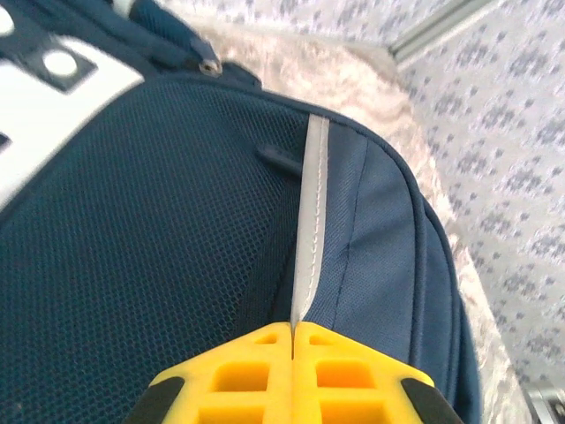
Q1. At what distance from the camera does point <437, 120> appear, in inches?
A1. Around 25.6 in.

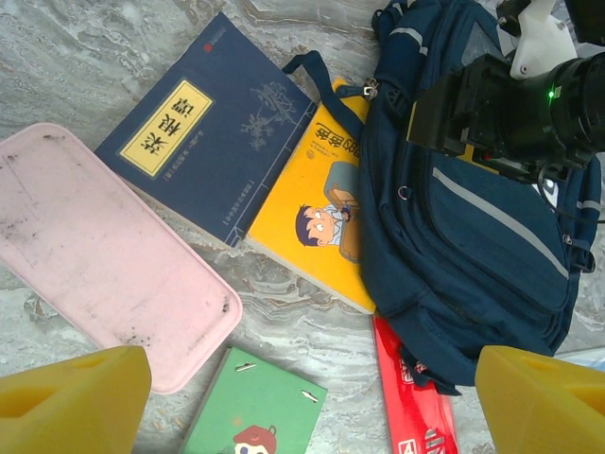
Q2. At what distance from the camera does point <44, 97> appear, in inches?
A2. Around 11.4 in.

